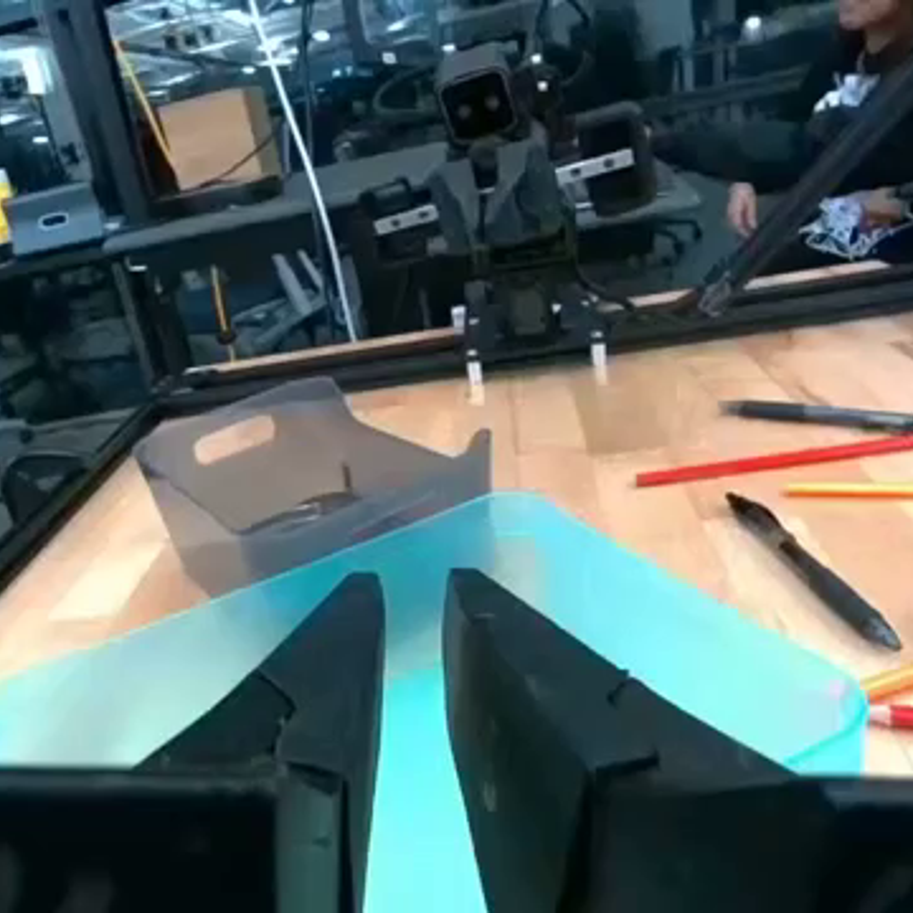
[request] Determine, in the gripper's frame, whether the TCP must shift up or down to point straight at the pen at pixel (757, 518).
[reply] Down.
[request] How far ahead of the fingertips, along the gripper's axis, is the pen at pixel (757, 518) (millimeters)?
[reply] About 295 mm.
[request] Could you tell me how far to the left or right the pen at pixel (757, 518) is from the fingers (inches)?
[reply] Right: 8.1 in.
